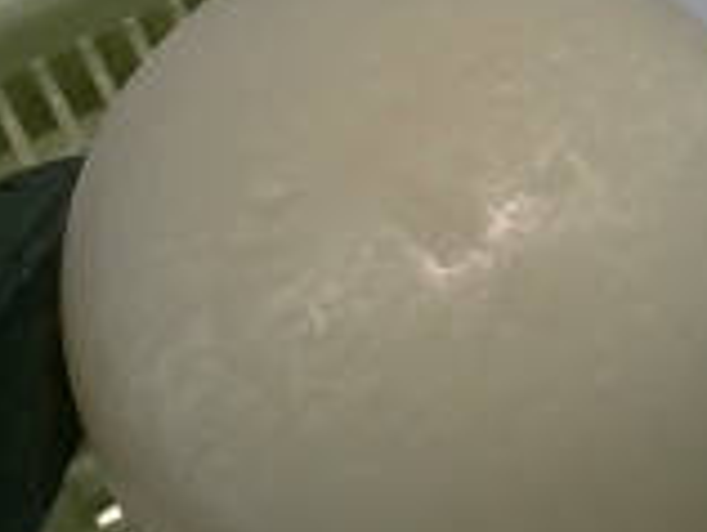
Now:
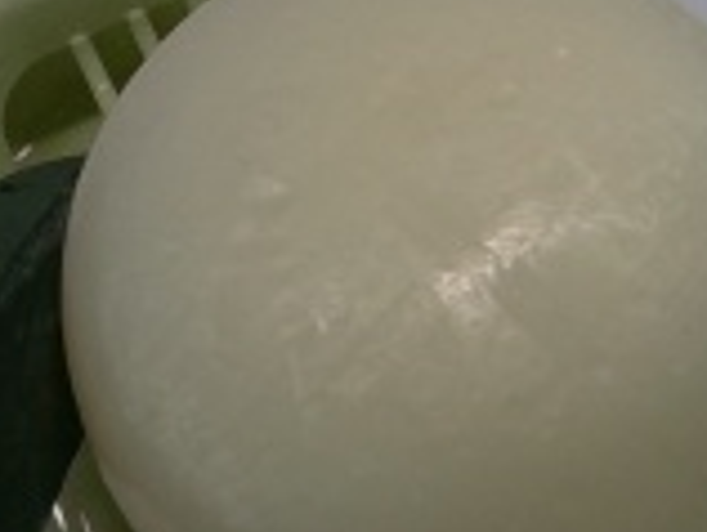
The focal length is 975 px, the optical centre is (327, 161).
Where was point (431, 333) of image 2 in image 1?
moved
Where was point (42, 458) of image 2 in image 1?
on the gripper
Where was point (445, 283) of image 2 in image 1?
moved
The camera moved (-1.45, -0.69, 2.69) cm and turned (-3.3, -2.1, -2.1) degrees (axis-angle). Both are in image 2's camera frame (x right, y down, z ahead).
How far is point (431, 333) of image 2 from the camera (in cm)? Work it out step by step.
In image 1: it moved, so can't triangulate
Depth by eye ≈ 6.7 cm
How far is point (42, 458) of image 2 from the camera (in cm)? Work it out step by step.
In image 1: it moves with the camera, so can't triangulate
Depth by eye ≈ 7.8 cm
